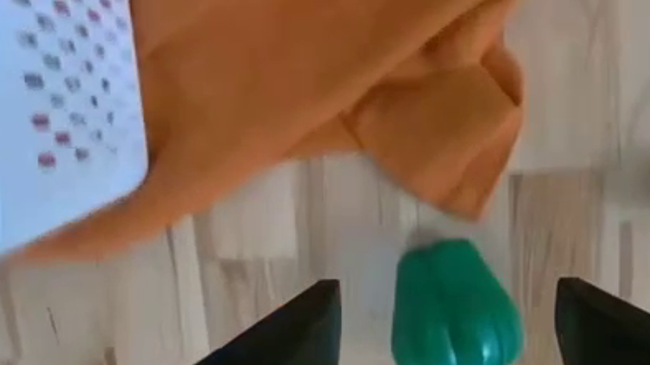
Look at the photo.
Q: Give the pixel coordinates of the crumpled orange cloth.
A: 312,25
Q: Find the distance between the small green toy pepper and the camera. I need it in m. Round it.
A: 0.18
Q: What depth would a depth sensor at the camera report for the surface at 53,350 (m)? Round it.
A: 0.26
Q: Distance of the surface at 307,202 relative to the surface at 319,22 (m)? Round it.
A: 0.07
